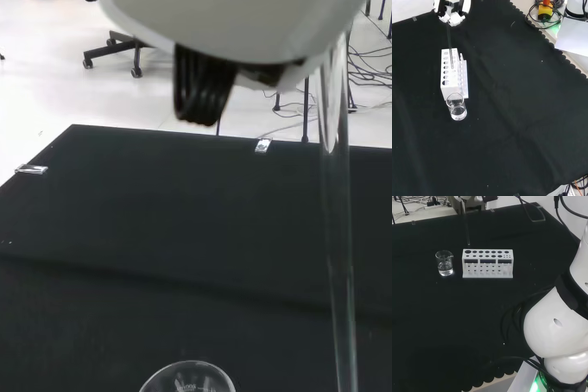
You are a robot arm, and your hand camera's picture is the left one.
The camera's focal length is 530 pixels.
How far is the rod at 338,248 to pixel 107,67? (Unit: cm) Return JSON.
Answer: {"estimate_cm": 279.3}
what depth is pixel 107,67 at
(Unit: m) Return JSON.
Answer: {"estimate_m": 3.175}
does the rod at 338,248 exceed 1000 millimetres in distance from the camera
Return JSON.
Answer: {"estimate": false}
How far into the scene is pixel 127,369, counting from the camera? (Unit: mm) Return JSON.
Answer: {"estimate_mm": 496}
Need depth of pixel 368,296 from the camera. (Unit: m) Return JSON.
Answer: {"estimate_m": 0.538}
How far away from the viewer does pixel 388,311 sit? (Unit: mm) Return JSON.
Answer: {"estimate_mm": 519}
